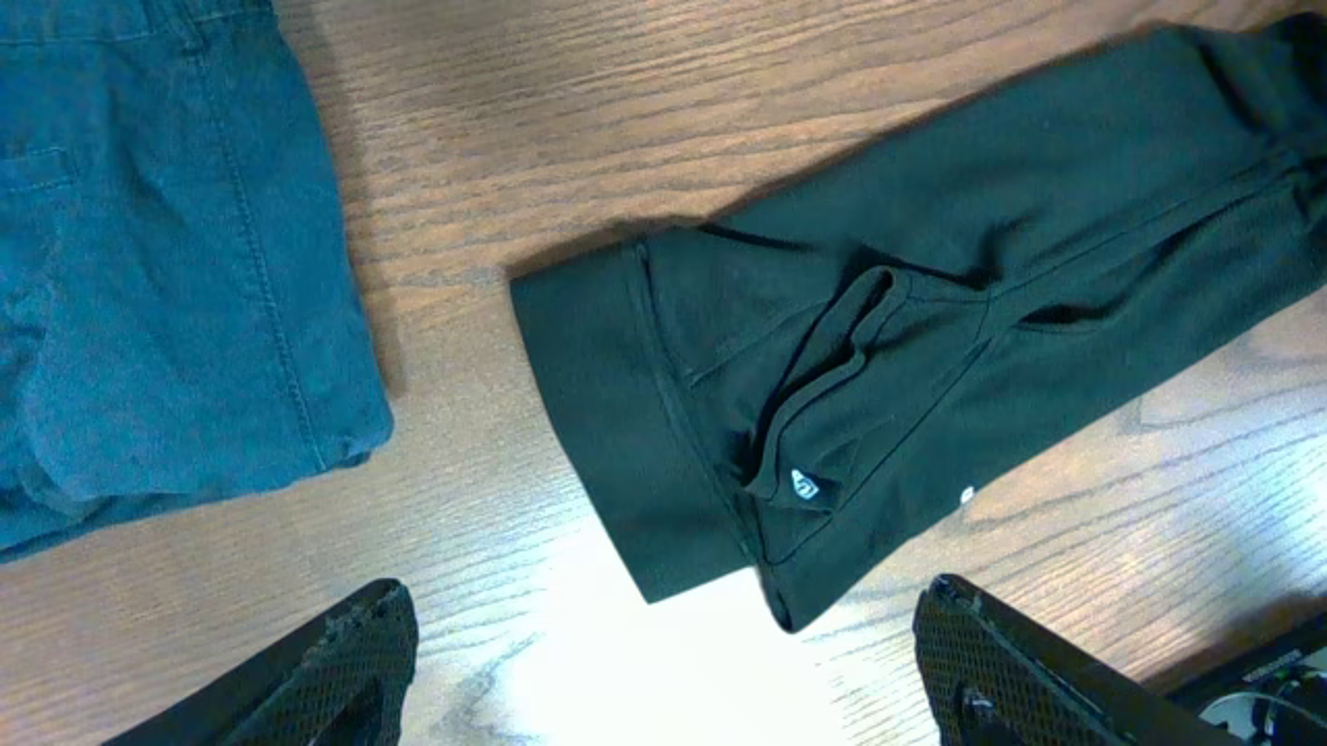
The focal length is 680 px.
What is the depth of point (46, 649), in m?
0.33
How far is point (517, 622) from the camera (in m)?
0.36
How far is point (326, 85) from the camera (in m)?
0.35
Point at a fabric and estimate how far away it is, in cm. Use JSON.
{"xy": [813, 359], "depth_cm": 36.9}
